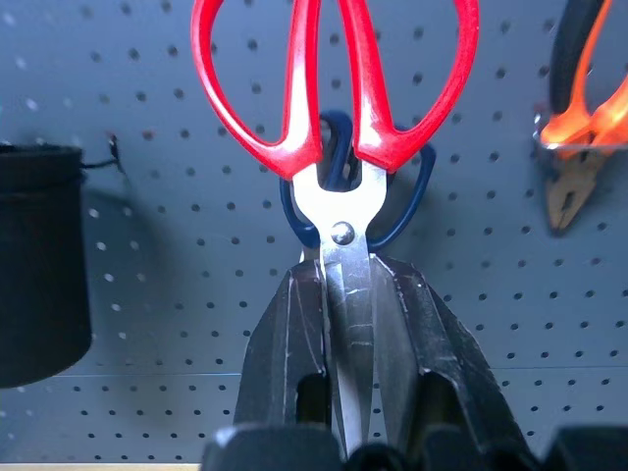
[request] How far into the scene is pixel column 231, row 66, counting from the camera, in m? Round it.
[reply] roughly 0.22 m
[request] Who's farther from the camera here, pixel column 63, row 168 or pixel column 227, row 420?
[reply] pixel column 227, row 420
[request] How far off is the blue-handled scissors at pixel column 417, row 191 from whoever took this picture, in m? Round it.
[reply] roughly 0.21 m
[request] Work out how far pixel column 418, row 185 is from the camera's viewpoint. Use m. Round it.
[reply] roughly 0.21 m
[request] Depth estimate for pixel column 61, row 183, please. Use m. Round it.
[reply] roughly 0.19 m
